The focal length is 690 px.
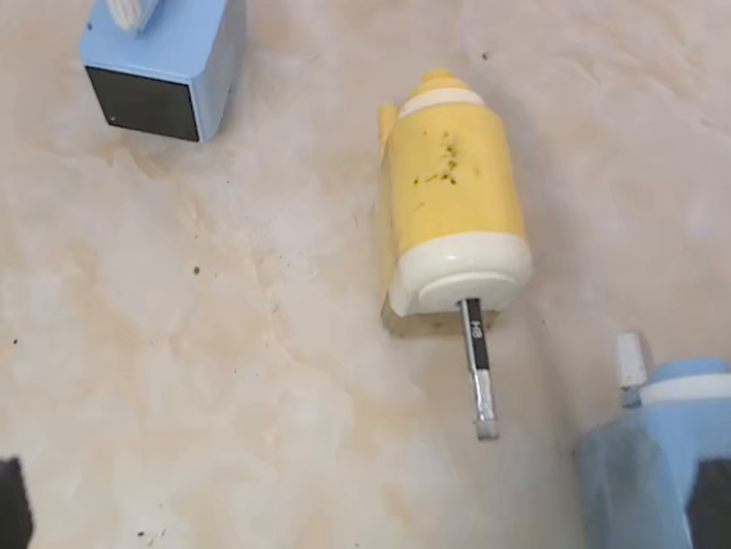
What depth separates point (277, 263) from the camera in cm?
31.8

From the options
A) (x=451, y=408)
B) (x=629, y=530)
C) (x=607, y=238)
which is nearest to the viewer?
(x=629, y=530)

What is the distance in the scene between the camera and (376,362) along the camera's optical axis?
0.308 m

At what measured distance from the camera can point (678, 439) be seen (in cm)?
23.1

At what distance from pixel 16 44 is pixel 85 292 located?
13.4cm

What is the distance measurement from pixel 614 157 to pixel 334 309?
6.33 inches

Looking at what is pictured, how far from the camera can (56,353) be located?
298mm

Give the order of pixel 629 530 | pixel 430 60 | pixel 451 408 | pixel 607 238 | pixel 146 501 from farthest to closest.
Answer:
pixel 430 60 > pixel 607 238 > pixel 451 408 > pixel 146 501 > pixel 629 530

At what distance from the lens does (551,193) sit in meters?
0.340

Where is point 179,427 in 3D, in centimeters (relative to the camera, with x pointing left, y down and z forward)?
(7.5, 5.3, 29.3)

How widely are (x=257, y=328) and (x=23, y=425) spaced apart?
97 millimetres

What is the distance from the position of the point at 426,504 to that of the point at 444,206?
0.375 ft

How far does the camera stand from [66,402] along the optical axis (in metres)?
0.292

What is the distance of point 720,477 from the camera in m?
0.099

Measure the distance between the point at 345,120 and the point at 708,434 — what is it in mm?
200

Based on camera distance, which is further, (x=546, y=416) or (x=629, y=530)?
(x=546, y=416)

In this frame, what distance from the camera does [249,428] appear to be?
0.296 meters

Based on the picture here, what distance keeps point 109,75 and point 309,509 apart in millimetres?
178

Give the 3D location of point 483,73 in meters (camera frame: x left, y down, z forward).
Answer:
(-0.063, -0.101, 0.358)

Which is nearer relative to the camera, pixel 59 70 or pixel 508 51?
pixel 59 70

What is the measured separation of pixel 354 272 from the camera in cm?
32.0

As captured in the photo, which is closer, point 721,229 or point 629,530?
point 629,530

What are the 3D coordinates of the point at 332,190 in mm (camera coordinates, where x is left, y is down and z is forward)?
(16, -39, 330)
